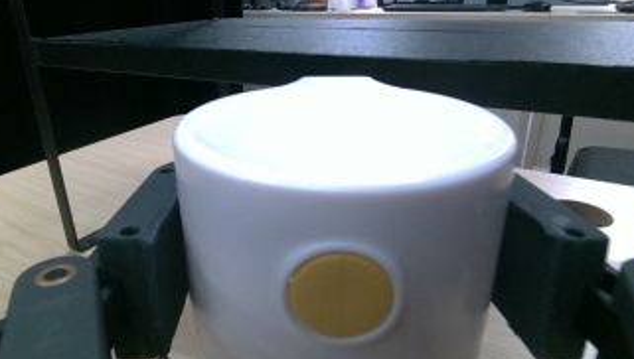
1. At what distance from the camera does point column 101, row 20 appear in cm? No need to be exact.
The depth is 140 centimetres.
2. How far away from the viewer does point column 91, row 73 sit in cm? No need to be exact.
I'd estimate 140 centimetres.
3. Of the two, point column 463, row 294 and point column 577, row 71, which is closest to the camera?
It's point column 463, row 294.
